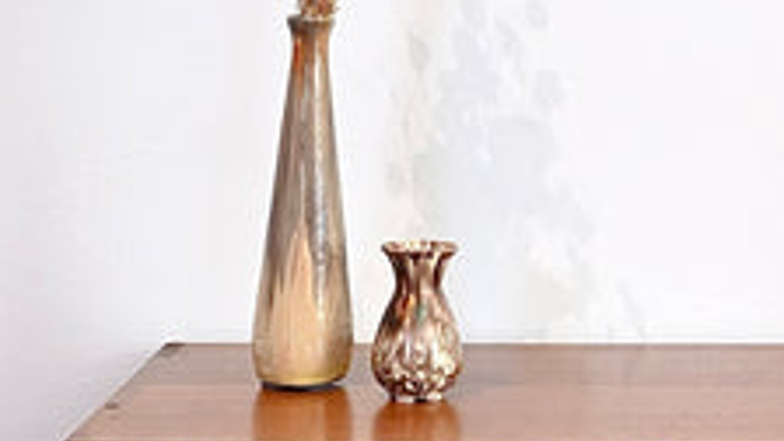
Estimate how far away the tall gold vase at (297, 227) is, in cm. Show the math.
Edge pixels: (304, 15), (301, 390)
Actual size ~ 32.4 cm
Size in the image = sqrt((304 - 301)**2 + (390 - 15)**2) = 375 px
Focal length ~ 3360 px
Distance = focal length * actual size / size in the image = 3360 * 32.4 / 375 = 290.3 cm
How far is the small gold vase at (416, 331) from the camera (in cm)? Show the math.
Edge pixels: (417, 240), (417, 403)
Actual size ~ 13.9 cm
Size in the image = 403 - 240 = 163 px
Distance = focal length * actual size / size in the image = 3360 * 13.9 / 163 = 286.5 cm
